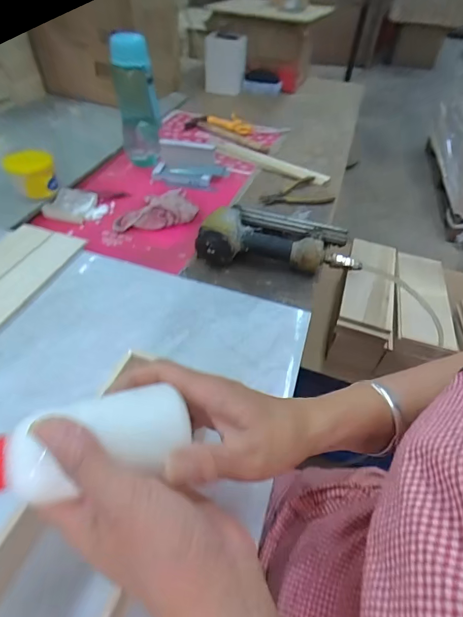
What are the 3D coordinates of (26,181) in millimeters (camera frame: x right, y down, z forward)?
(-362, -225, 627)

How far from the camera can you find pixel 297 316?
1.617ft

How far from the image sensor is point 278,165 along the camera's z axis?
0.83 metres

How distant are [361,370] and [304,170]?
0.46 metres

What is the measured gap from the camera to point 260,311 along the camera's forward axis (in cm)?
49.7

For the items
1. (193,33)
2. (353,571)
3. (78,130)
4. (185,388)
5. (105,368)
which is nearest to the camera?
(185,388)

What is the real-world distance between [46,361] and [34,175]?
0.38m

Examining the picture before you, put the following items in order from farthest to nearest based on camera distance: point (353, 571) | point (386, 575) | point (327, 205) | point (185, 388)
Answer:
point (327, 205) → point (353, 571) → point (185, 388) → point (386, 575)

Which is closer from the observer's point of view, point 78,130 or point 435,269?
point 435,269

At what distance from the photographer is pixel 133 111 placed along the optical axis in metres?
0.75

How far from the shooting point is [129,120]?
779 mm

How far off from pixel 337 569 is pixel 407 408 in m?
0.15

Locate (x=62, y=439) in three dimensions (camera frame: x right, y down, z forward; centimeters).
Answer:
(-8.6, 6.7, 18.2)

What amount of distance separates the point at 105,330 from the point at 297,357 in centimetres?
25.0

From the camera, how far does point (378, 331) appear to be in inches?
26.84

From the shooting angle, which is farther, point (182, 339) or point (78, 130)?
point (78, 130)

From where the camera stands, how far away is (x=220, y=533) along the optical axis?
185mm

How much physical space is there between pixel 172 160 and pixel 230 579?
821mm

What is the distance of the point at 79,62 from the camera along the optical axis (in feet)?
3.12

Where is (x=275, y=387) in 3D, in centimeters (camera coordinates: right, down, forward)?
(5.2, 9.4, 42.3)

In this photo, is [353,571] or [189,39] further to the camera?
[189,39]

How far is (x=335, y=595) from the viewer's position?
28.5cm

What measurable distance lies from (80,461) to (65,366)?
27.4 cm
